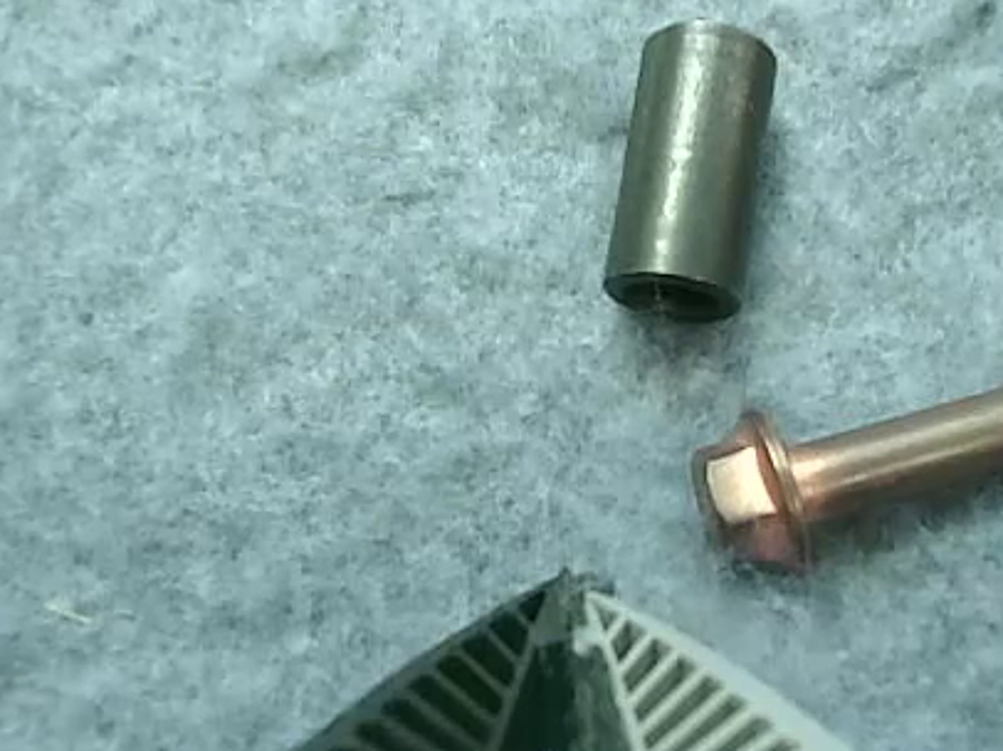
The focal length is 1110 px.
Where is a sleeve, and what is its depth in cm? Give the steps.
Position in the image: (688, 169)
Opposite edges: (668, 313), (717, 23)
Size in the image = √((717 − 668)² + (313 − 23)²) = 294 px
True size ≈ 3.7 cm
Distance = focal length × true size ÷ size in the image = 1110 × 3.7 ÷ 294 = 14.0 cm
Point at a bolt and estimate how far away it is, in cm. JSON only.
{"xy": [984, 436], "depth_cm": 13.3}
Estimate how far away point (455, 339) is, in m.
0.148
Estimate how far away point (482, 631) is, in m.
0.118
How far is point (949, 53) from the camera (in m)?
0.152
